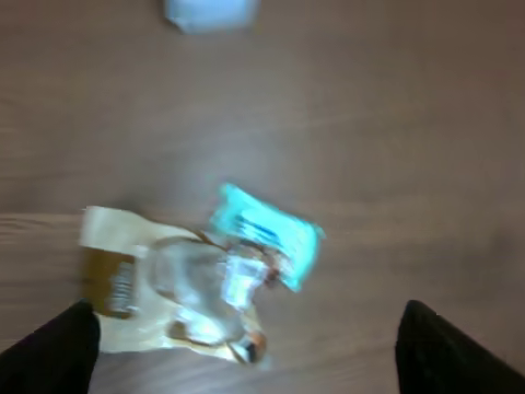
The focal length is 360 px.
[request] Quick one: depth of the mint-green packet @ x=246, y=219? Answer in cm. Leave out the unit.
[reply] 40.2
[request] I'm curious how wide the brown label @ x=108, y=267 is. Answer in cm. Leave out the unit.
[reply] 5.4
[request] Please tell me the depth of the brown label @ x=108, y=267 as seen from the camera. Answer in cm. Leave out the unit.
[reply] 39.2
